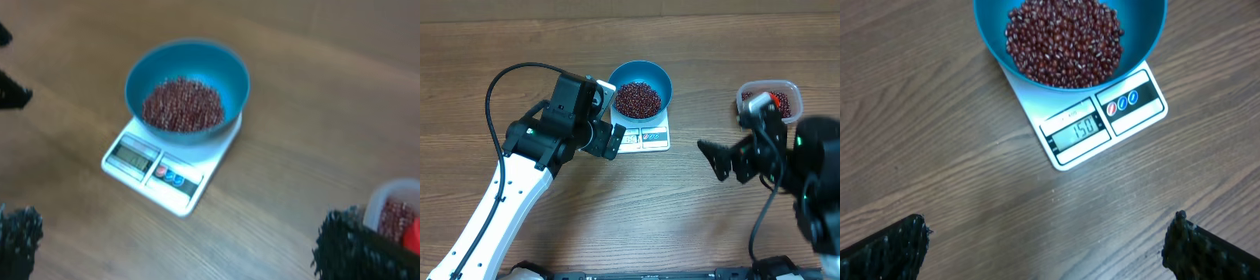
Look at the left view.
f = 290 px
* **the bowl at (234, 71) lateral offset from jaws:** Right 0.072 m.
